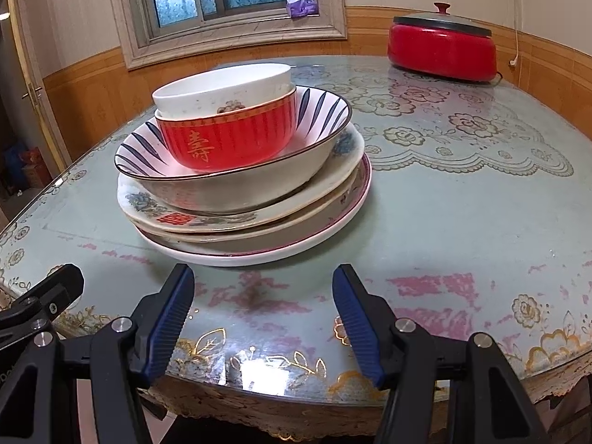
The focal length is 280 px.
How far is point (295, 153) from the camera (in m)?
0.154
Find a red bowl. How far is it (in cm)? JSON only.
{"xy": [239, 138], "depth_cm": 18.6}
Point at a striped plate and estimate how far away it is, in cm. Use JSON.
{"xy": [323, 112], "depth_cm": 22.9}
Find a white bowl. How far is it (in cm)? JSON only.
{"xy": [231, 88], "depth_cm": 17.0}
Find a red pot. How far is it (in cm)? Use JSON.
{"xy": [442, 44], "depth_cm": 46.7}
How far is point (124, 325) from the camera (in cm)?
7.2
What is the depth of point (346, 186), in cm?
18.0
